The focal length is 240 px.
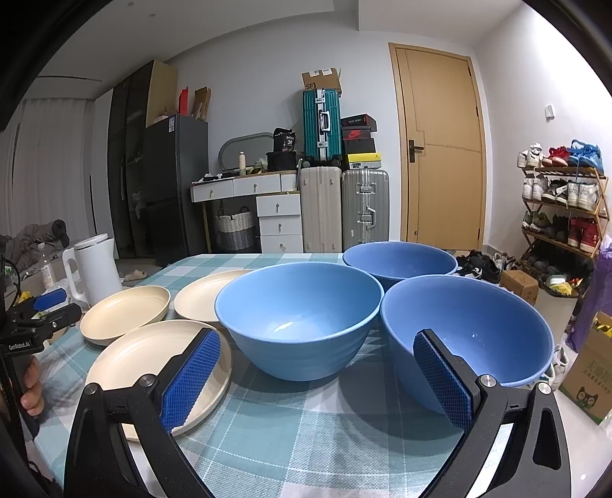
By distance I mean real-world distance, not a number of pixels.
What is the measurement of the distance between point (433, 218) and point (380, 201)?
3.133 feet

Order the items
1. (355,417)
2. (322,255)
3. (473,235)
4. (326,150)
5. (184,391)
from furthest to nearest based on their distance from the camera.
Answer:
(473,235), (326,150), (322,255), (355,417), (184,391)

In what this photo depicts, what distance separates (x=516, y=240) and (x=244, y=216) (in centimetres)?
267.3

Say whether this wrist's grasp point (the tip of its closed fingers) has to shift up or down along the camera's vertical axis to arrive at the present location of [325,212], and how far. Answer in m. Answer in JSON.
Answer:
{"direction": "up", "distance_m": 0.454}

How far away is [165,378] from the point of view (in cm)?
6.3

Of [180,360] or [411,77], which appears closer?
[180,360]

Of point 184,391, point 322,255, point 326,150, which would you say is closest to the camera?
point 184,391

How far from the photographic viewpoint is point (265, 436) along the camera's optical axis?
0.553 feet

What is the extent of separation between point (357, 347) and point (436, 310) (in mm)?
115

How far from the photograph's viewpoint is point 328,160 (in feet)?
6.04

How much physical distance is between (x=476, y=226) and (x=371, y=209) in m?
1.52

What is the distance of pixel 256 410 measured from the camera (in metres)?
0.20

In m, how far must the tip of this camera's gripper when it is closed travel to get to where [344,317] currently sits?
0.18

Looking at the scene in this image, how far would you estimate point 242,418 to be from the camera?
0.614 ft

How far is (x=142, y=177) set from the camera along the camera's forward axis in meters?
2.04

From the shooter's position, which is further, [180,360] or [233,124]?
[233,124]

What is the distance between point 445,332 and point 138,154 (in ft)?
10.36

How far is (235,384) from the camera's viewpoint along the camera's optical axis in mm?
234

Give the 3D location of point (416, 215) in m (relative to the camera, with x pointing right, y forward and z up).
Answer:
(1.097, 2.361, 0.524)

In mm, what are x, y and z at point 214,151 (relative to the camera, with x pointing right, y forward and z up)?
(-1204, 2346, 1315)

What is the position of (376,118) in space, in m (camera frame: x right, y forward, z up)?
(0.622, 2.048, 1.506)

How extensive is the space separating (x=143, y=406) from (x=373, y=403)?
0.22m

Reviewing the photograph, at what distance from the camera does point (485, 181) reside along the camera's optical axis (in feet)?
6.81

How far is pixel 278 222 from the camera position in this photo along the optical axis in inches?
78.84

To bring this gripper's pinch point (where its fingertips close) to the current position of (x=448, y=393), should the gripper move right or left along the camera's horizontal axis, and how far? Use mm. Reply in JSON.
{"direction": "right", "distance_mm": 48}

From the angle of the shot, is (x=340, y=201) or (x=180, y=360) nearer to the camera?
(x=180, y=360)

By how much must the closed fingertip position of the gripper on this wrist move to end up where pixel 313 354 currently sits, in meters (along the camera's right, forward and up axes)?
(-0.004, 0.055, -0.039)
